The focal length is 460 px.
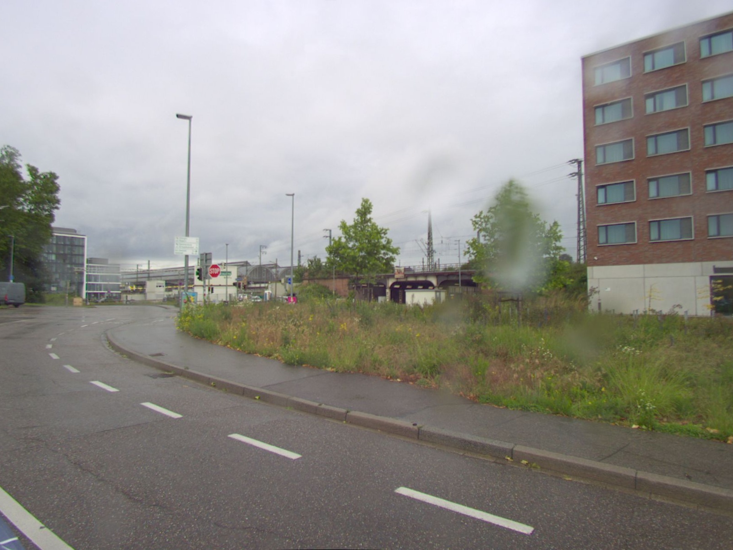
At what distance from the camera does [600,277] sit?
3579 cm

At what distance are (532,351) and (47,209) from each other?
7404cm

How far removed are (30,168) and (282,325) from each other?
2806 inches

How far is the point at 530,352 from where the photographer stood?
928cm

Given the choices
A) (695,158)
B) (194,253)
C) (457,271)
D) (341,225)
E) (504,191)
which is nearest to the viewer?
(504,191)

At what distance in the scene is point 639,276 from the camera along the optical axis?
3438 cm

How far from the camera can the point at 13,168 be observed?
198ft

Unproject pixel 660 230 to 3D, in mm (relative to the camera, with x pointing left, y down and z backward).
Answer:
(-20670, -3070, -33855)

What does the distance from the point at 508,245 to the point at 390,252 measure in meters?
8.85

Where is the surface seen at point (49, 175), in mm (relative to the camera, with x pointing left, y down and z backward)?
(46699, -14229, -64098)

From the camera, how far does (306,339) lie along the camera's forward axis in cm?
1008

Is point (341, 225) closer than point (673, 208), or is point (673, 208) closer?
point (341, 225)

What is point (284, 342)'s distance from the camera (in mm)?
10478

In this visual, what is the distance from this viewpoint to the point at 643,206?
1354 inches

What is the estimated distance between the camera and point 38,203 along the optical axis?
60555 mm

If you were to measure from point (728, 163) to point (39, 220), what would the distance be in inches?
2964

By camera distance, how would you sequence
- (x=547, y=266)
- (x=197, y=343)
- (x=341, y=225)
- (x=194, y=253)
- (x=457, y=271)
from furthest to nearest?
(x=457, y=271), (x=341, y=225), (x=194, y=253), (x=547, y=266), (x=197, y=343)

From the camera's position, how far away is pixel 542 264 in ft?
52.6

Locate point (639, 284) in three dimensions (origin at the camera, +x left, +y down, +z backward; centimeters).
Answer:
(-1950, 68, -3430)

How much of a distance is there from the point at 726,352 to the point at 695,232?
28089 millimetres

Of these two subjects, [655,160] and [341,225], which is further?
[655,160]

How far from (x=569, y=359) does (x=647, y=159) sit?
31.5 m

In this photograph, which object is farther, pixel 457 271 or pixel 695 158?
pixel 457 271
